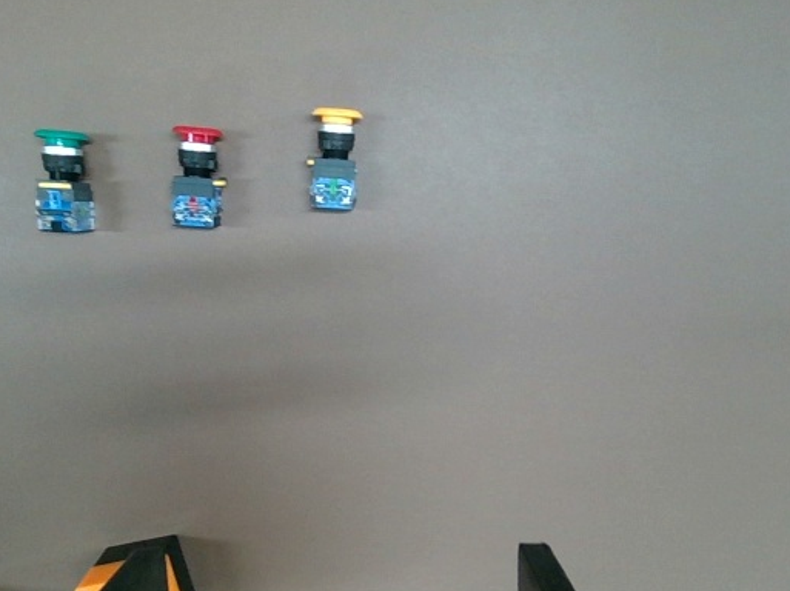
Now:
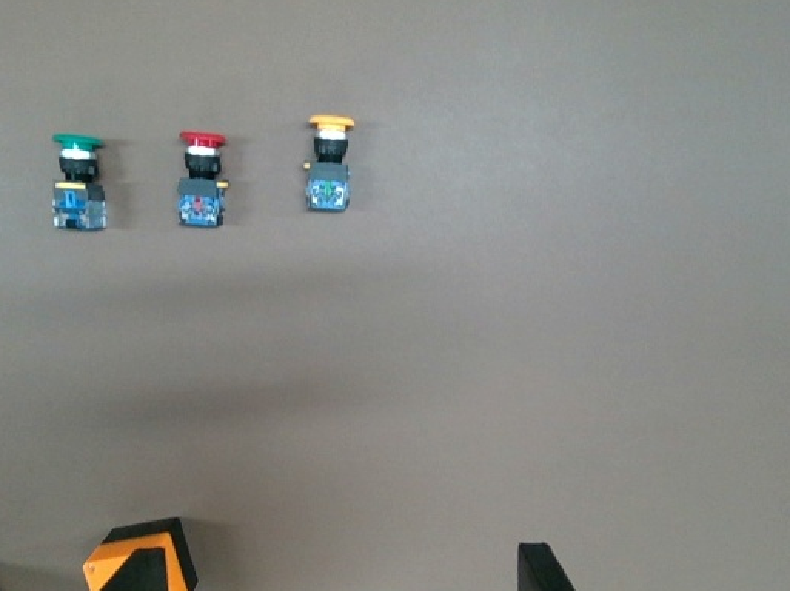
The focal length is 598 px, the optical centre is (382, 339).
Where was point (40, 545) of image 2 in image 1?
[31, 565]
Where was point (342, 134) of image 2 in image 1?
[348, 128]
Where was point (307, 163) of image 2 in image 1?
[310, 160]
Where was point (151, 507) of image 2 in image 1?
[147, 523]
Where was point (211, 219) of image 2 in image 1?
[208, 220]
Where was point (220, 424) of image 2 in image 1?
[220, 437]
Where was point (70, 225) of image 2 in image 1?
[55, 228]
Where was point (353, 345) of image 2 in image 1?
[360, 353]
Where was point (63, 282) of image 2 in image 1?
[50, 288]
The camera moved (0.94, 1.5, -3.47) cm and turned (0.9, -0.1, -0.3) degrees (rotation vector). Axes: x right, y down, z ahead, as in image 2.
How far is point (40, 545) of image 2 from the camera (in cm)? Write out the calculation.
Same point in image 1: (31, 565)
Lens distortion: small
With the camera's turn undone = (31, 565) rotated by (-0.9, 0.1, 0.3) degrees = (29, 574)
Shift in y = 574 − 545 = 29 px
Pixels from centre = 574 − 339 = 235 px
Depth = (focal length × move down − pixels from centre × move ahead) / shift = (598 × 1.5 − 235 × (-3.47)) / 29 = (897 − (-815.45)) / 29 = 1712.45 / 29 = 59.1 cm
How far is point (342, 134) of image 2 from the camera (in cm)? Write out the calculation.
Same point in image 1: (348, 128)
Lens distortion: small
With the camera's turn undone = (348, 128) rotated by (-0.9, 0.1, 0.3) degrees = (350, 138)
Shift in x = 350 − 342 = 8 px, too small to triangulate
Depth by eye ≈ 50.2 cm
